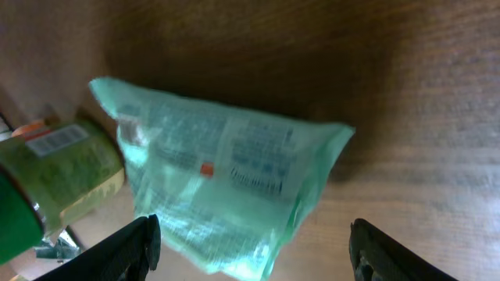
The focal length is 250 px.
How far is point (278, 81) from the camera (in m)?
0.11
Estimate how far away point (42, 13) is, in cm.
17.0
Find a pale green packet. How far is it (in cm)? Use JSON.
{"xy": [230, 165], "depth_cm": 9.5}
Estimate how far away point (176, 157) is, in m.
0.11
